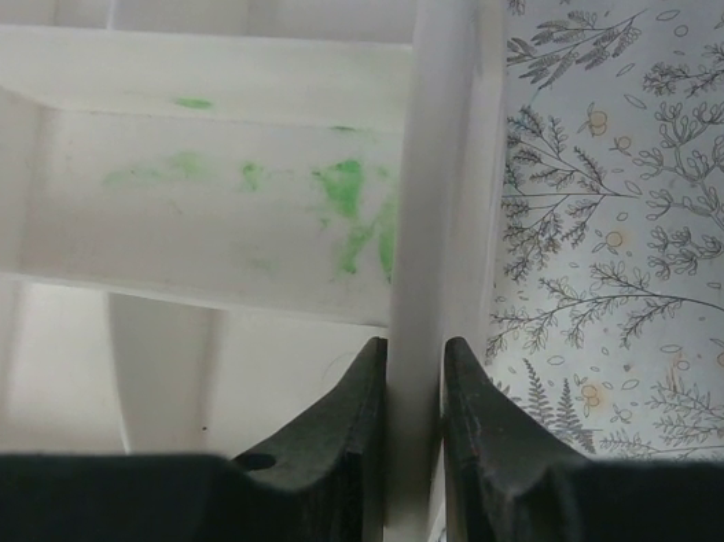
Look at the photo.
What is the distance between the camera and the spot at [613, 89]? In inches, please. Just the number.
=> 12.7
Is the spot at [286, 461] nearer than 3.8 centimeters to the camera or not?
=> no
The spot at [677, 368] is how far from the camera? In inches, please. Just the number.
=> 12.6
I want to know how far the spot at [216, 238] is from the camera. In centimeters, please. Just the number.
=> 20.9
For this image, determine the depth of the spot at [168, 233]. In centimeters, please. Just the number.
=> 21.6
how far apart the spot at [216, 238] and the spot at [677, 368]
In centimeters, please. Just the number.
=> 26.4
